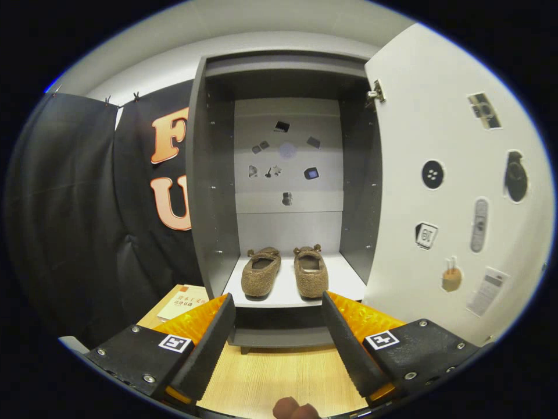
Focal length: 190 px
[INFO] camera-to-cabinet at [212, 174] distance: 15.1 inches
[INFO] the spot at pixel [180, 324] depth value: 3.3 inches
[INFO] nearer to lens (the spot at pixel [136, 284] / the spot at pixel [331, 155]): The spot at pixel [331, 155]
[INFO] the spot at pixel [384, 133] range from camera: 10.6 inches
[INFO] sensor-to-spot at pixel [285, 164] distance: 22.6 inches
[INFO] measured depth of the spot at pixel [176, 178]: 30.9 inches
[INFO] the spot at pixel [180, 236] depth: 32.8 inches
